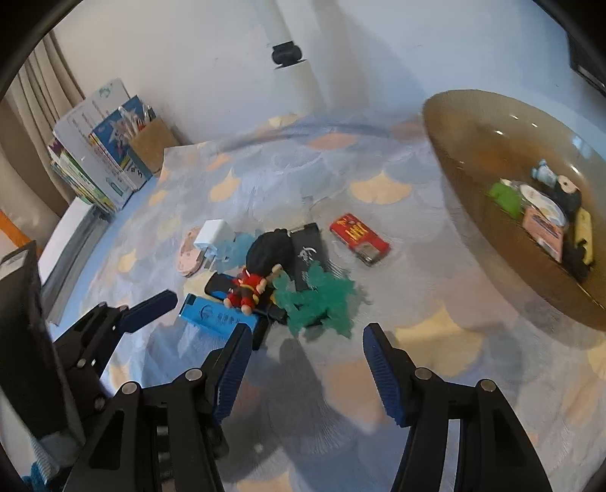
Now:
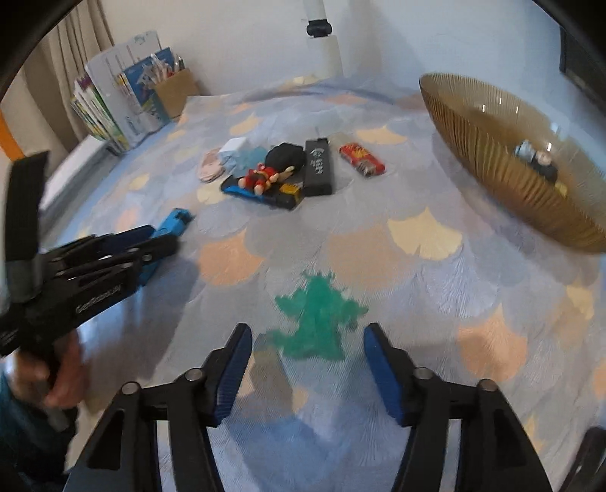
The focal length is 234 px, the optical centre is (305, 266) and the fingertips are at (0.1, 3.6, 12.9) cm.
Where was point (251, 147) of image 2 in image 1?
[230, 233]
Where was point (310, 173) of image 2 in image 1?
[301, 270]
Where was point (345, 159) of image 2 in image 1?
[341, 241]
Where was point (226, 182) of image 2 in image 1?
[211, 283]
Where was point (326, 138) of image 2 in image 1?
[315, 223]
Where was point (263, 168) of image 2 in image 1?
[247, 277]
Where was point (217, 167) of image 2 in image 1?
[194, 261]
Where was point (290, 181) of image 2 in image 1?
[280, 283]
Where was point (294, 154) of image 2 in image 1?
[280, 243]
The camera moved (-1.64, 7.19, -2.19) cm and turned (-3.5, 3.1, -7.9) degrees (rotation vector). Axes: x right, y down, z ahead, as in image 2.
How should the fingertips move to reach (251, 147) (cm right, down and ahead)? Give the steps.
Same point in image 1: (230, 233)
Lens distortion: too large to triangulate
Depth by eye ≈ 21.9 cm
Right of the camera ≈ -5.7 cm
Down from the camera ≈ -12.6 cm
From the fingertips = (right, down, depth) - fingertips = (-5.7, -12.6, 21.9) - (0.1, 3.6, 12.9) = (-5.8, -16.2, 9.0) cm
If I closed now, would that point be between the fingertips? no
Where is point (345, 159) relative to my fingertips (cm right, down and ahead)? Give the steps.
Same point in image 1: (341, 241)
Lens distortion: too large to triangulate
Depth by eye ≈ 20.6 cm
Right of the camera ≈ 3.9 cm
Down from the camera ≈ -10.4 cm
From the fingertips = (right, down, depth) - fingertips = (3.9, -10.4, 20.6) - (0.1, 3.6, 12.9) = (3.8, -14.0, 7.7) cm
If I closed now, would that point be between the fingertips? no
